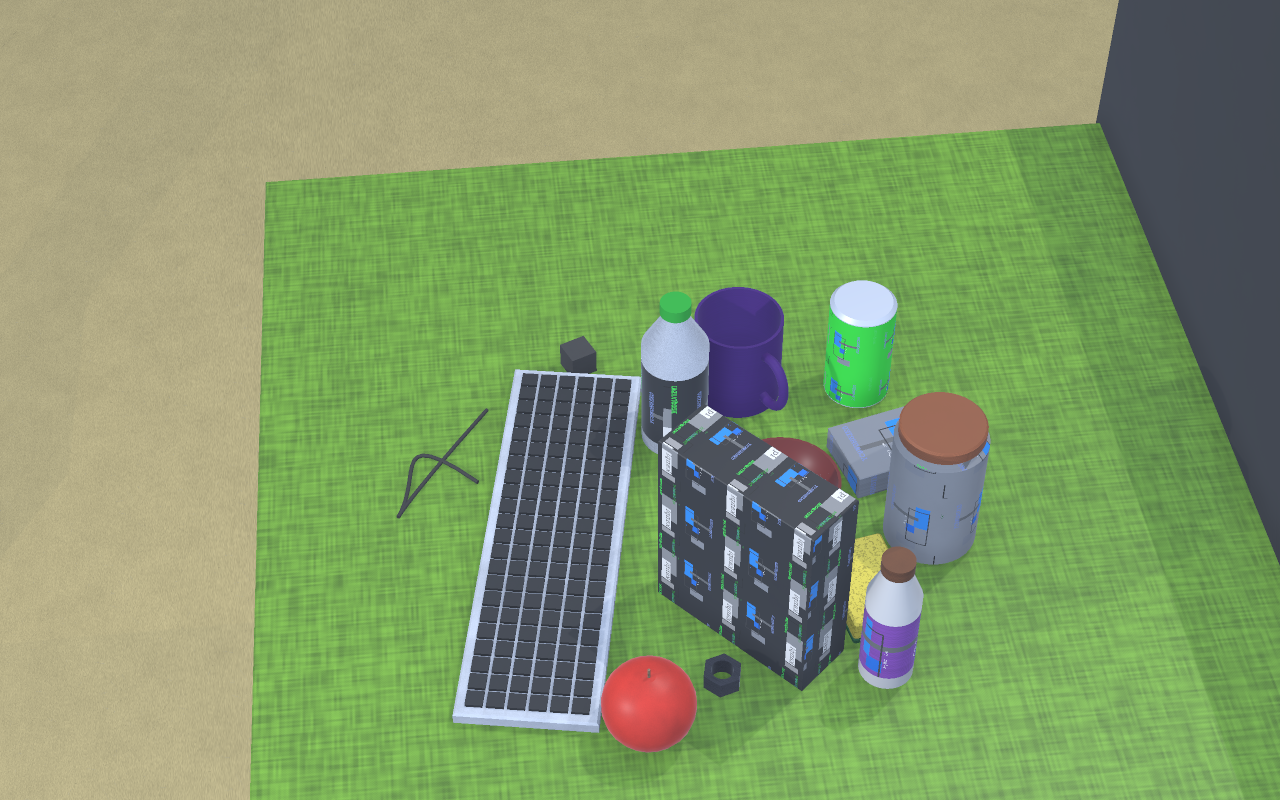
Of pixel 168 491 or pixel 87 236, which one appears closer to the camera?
pixel 168 491

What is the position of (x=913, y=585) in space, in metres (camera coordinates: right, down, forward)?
(0.235, 0.160, 1.843)

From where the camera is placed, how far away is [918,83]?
3918 mm

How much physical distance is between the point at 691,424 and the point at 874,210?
603 mm

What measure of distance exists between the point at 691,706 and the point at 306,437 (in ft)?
1.745

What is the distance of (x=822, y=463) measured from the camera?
2.081 meters

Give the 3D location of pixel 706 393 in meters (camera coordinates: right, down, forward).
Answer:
(0.065, -0.006, 2.086)

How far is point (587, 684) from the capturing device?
1.906 metres

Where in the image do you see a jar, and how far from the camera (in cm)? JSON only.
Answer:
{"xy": [936, 477], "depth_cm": 192.9}

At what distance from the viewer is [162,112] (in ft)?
12.696

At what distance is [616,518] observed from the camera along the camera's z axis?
2047 mm

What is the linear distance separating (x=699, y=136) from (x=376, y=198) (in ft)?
4.897

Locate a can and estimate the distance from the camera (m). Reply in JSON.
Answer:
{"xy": [859, 343], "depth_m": 2.096}

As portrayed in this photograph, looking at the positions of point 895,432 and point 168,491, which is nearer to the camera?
point 895,432

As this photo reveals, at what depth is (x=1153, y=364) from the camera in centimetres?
220.8

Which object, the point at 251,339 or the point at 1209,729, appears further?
the point at 251,339

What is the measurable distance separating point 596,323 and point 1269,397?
687 mm

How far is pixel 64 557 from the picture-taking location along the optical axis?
314.0cm

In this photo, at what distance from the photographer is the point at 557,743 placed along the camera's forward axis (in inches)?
74.13
